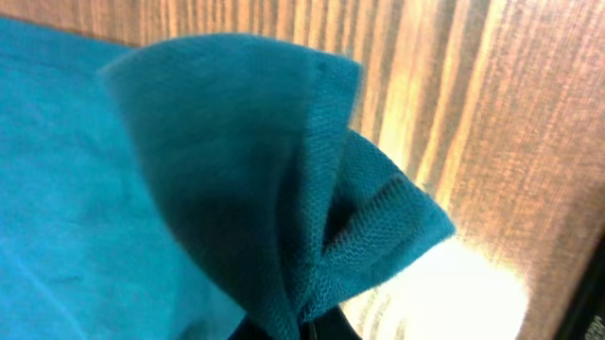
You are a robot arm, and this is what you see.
depth reading for pixel 369,324:
196 mm.
pixel 550,40 vs pixel 38,110 nearer camera:
Pixel 550,40.
pixel 380,127–pixel 520,303 distance:
138 mm.
pixel 229,20 distance to camera:
141 mm.
shallower of pixel 380,127 and pixel 520,303:
Pixel 380,127.
